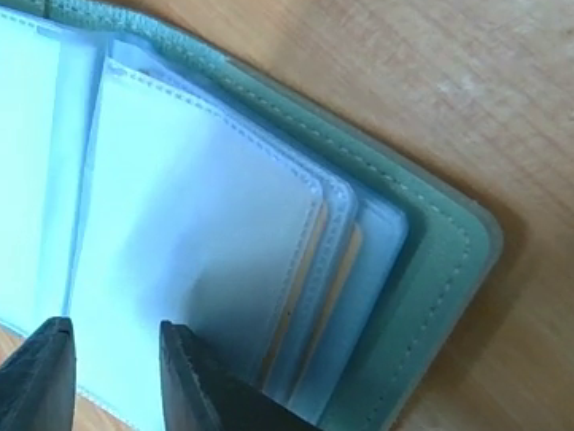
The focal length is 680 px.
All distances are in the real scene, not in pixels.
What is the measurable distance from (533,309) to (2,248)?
0.404ft

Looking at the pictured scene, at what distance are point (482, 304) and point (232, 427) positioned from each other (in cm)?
4.8

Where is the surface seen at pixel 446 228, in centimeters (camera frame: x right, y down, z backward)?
(2.3, 0.2, -10.9)

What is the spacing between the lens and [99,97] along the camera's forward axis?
13.4 cm

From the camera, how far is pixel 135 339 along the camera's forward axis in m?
0.15

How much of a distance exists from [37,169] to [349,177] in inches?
2.96

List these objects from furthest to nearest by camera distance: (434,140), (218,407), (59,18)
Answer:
(59,18) → (434,140) → (218,407)

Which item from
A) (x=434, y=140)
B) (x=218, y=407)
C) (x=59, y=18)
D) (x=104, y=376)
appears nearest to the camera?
(x=218, y=407)

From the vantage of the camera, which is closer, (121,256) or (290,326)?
(290,326)

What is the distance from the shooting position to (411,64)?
0.11 meters

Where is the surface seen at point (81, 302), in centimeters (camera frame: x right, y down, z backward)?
(-5.0, 2.1, -16.0)

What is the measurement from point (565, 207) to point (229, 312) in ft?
0.20

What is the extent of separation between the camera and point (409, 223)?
0.11m

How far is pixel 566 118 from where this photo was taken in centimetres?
10.0

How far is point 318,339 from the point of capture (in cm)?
12.4

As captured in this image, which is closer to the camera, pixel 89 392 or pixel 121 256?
pixel 121 256

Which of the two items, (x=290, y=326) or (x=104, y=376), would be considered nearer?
(x=290, y=326)

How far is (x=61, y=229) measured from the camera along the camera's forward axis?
0.15 m

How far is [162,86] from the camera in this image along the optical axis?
12.6cm

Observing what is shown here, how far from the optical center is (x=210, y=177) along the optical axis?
127 millimetres

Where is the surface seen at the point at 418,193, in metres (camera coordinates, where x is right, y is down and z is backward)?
(0.019, -0.003, -0.111)

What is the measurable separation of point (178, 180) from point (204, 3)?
0.03 m
